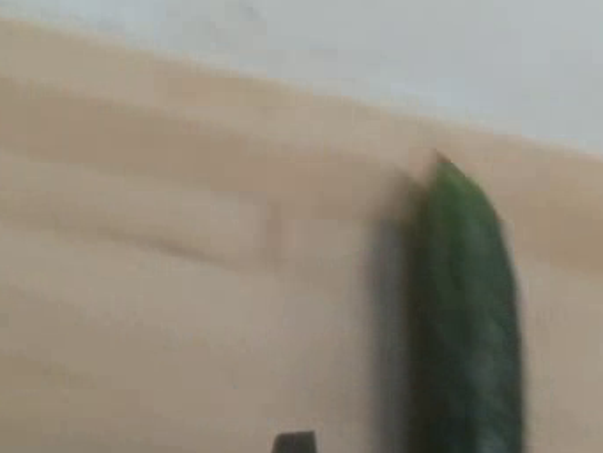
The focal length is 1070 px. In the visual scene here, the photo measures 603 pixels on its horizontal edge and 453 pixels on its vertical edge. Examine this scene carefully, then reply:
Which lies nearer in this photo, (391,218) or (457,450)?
(457,450)

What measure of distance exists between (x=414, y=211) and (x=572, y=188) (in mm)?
63

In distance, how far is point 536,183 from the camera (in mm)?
399

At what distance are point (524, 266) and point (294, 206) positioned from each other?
0.088 metres

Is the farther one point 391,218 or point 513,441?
point 391,218

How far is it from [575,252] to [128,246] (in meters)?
0.163

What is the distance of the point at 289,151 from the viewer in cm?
38.5

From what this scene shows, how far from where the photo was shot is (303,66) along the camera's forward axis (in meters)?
0.403

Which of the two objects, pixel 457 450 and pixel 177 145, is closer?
pixel 457 450

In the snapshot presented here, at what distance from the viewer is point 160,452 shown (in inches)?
13.91

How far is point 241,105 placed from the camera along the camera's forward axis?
0.386m

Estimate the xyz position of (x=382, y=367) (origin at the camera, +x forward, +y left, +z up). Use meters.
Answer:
(0.372, -0.028, -0.049)

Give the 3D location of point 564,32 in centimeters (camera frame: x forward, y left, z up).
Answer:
(42.7, -10.5, 7.7)

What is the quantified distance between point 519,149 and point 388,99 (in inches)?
2.08

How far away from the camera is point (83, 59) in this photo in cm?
38.1

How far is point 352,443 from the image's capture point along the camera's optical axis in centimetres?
36.4

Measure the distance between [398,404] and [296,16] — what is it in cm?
15.0

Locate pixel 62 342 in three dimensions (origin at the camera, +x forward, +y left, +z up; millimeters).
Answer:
(356, 78, -38)

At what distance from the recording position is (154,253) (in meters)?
0.368

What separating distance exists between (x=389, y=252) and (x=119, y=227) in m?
0.095

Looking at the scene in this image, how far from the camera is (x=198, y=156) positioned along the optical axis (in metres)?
0.379
